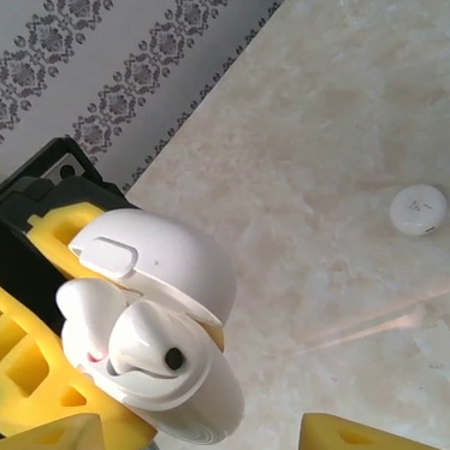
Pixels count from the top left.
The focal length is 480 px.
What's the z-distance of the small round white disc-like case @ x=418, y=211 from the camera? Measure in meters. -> 0.425 meters
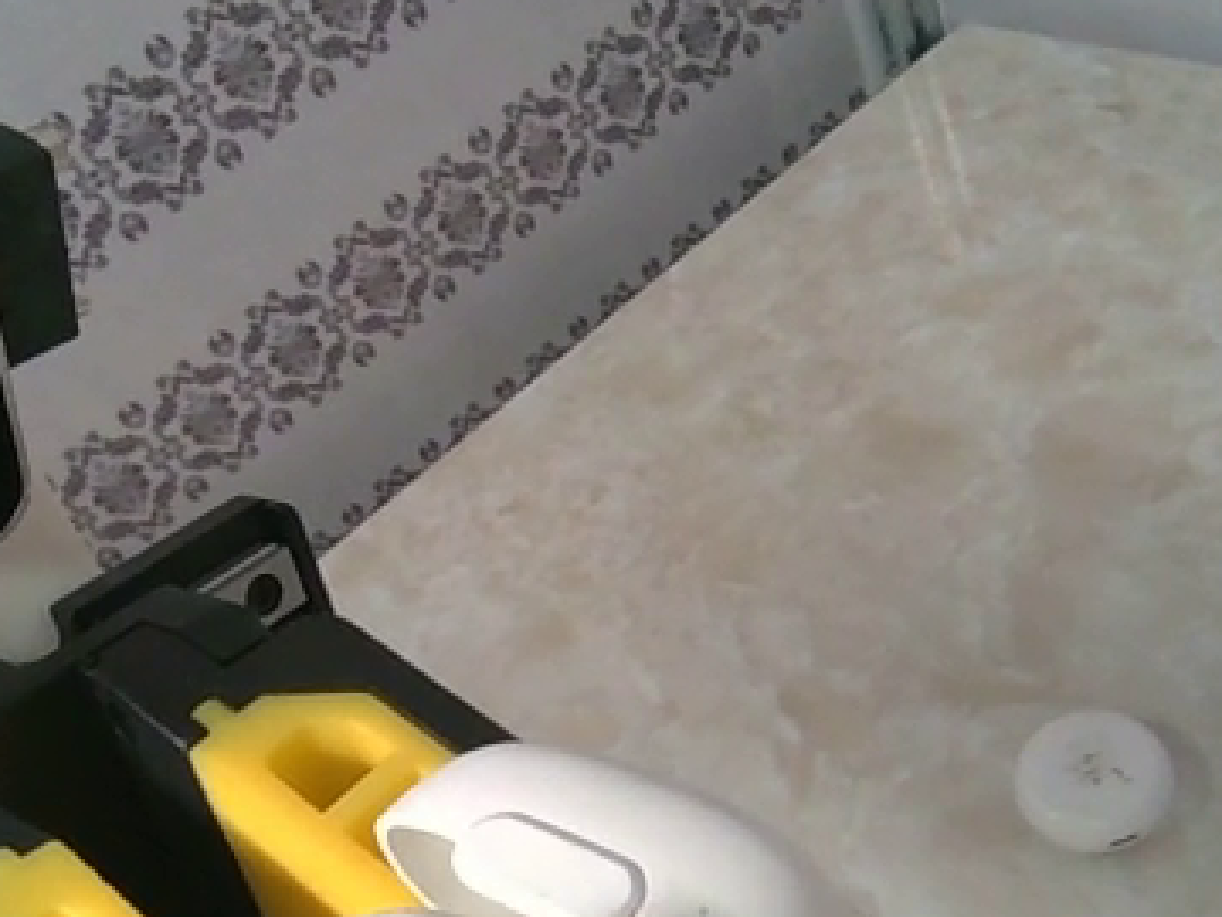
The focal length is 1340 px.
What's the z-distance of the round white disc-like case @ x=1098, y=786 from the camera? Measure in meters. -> 0.427 meters
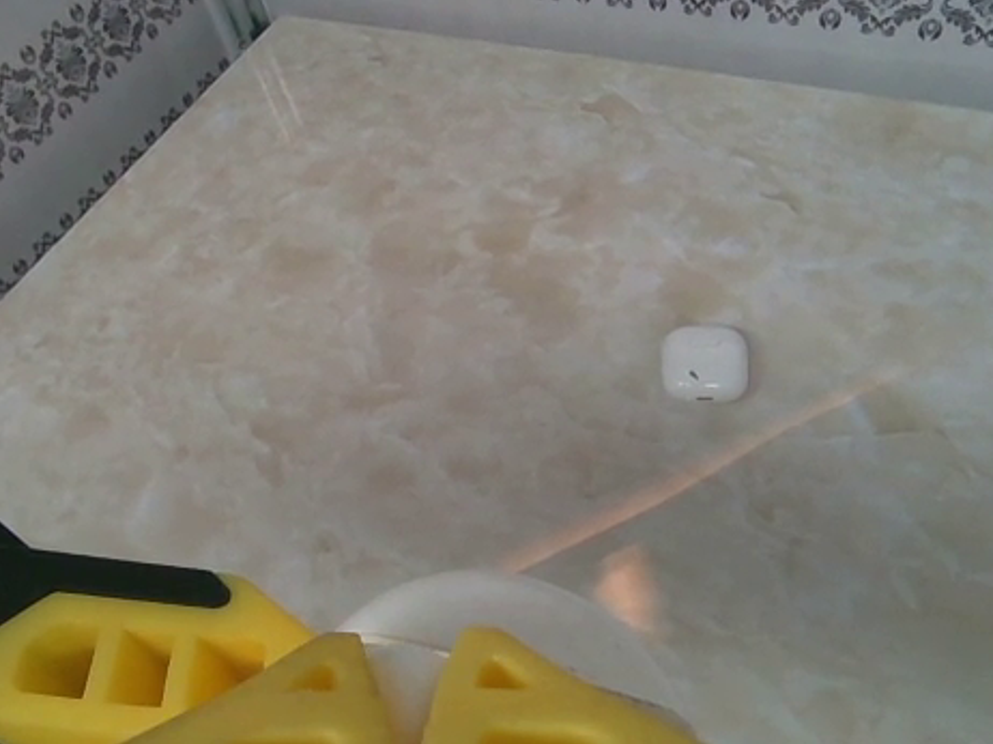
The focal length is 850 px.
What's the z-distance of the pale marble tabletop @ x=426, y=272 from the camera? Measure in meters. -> 0.569 meters
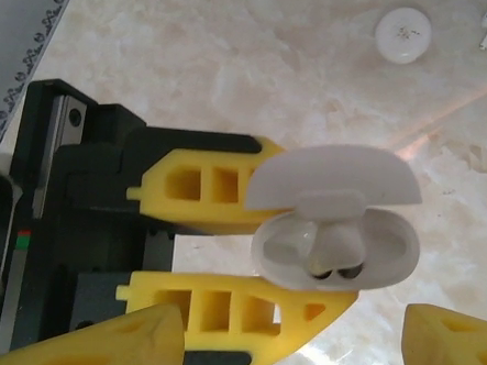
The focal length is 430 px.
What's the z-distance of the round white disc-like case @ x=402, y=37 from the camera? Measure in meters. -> 0.376 meters
